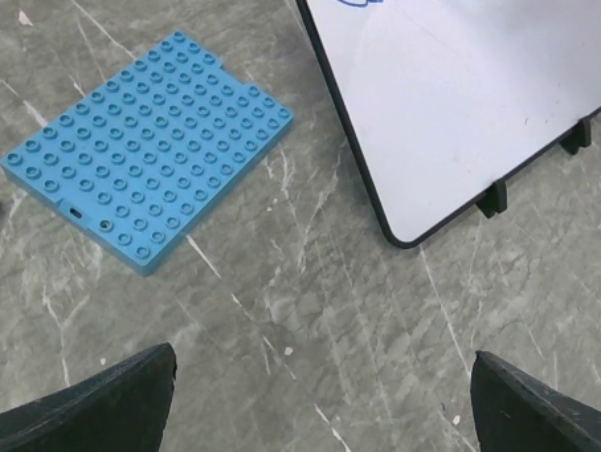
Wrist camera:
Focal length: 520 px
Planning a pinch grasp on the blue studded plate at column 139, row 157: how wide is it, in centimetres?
13.0cm

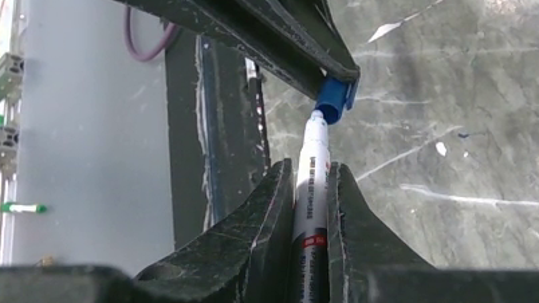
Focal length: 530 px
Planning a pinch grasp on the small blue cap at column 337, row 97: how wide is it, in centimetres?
1.4cm

